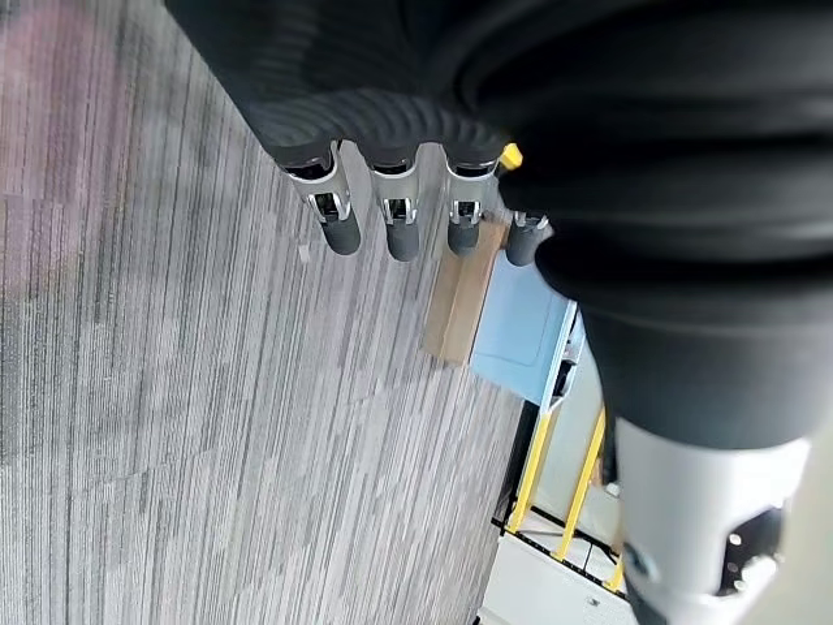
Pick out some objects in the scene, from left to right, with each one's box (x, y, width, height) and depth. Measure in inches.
- brown cardboard box: [423, 221, 83, 144]; 45.4 in
- light blue plastic bin: [470, 251, 107, 159]; 43.0 in

